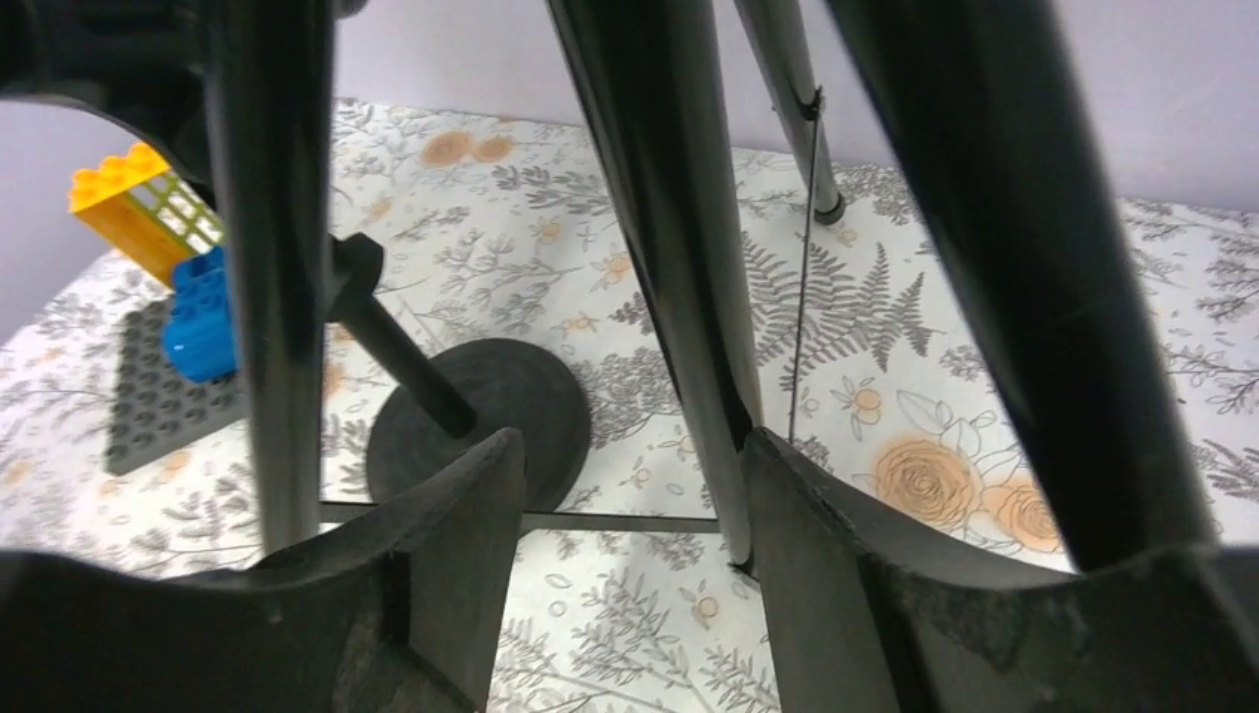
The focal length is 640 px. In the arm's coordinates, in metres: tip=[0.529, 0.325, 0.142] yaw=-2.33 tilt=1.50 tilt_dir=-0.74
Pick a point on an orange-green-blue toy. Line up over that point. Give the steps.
Orange-green-blue toy: at (132, 201)
Going straight down, the gripper lands at: (712, 600)
Error right in the image: about -0.291 m
Error up in the image: about 0.204 m
Image right, in the arm's axes = (cos(yaw), sin(yaw)) = (cos(-2.33), sin(-2.33)) = (-0.688, -0.725)
Image up, in the arm's axes = (-sin(yaw), cos(yaw)) = (0.725, -0.688)
Move = error right * image right + error up * image up = -0.291 * (-0.688, -0.725) + 0.204 * (0.725, -0.688) = (0.348, 0.071) m
Target = tip + move = (0.529, 0.325) + (0.348, 0.071) = (0.877, 0.396) m
Distance to move = sqrt(0.348^2 + 0.071^2) = 0.355 m
Lined up already (within 0.02 m)? 0.355 >= 0.02, so no
